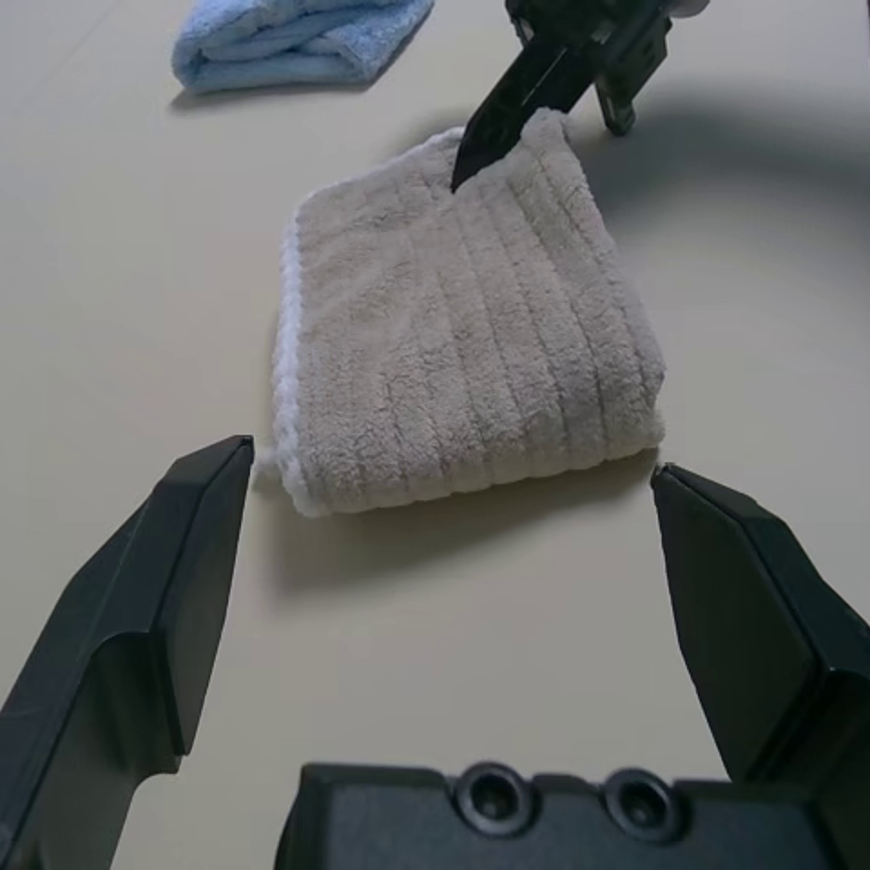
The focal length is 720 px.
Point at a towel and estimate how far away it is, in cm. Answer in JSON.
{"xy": [236, 44], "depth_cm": 41.1}
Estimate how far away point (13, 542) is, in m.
0.31
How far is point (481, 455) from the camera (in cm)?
22.7
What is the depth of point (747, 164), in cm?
31.4
